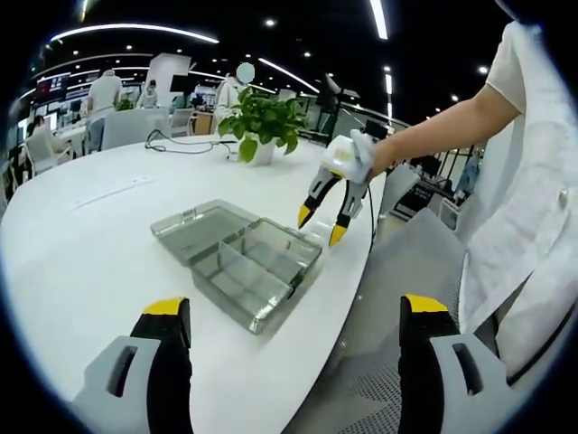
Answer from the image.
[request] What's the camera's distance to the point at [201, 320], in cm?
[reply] 18.2 centimeters
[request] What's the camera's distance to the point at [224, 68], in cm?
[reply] 405.5 centimeters
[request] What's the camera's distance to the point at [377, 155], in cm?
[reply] 31.0 centimeters
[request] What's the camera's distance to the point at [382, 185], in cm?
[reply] 102.8 centimeters
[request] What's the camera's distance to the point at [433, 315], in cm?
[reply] 7.0 centimeters
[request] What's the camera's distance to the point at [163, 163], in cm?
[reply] 56.5 centimeters
